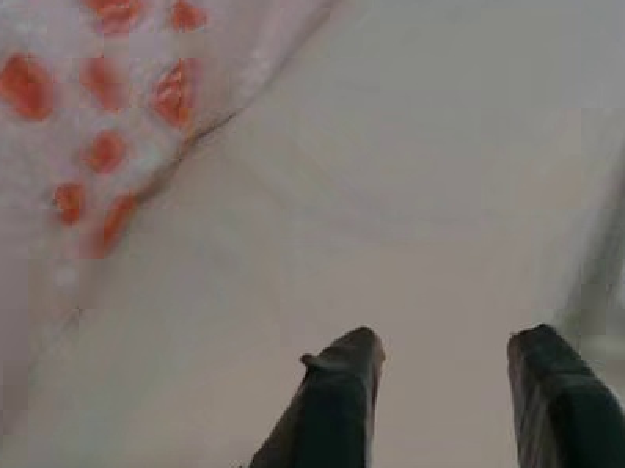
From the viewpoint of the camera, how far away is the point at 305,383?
8.2 centimetres

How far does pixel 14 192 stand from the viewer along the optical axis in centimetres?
21.9

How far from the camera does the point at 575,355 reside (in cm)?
8.8

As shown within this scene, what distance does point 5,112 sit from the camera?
8.68 inches

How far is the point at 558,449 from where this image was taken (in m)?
0.07

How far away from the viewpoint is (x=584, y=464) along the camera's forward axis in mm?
66

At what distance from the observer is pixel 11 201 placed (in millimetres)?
218
